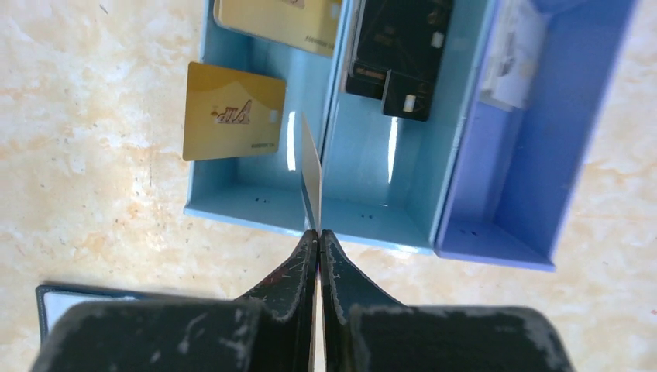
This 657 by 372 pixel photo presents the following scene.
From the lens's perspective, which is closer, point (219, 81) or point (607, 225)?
point (219, 81)

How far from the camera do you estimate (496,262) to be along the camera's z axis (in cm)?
20.2

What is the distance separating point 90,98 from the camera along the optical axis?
25.5 centimetres

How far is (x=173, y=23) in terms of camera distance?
0.24 metres

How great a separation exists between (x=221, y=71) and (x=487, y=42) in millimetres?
146

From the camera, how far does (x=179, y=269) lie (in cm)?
29.0

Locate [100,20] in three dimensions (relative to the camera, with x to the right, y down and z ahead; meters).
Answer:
(-0.167, -0.123, 0.242)

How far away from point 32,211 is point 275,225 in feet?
0.76

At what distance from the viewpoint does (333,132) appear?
0.26 meters

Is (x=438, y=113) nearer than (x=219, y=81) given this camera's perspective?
No

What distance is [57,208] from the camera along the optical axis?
0.28 m

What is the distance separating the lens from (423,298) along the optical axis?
0.29m

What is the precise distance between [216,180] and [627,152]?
317 mm

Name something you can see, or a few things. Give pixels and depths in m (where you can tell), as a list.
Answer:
- black card (399,46): 0.204 m
- purple bin (542,155): 0.226 m
- white card (515,54): 0.194 m
- gold card (232,122): 0.210 m
- thin credit card (310,174)

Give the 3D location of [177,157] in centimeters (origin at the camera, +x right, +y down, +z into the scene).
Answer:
(-12.0, -2.4, 26.6)

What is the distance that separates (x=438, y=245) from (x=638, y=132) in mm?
200

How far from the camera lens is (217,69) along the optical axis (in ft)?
0.62

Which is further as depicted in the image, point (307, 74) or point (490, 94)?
point (307, 74)
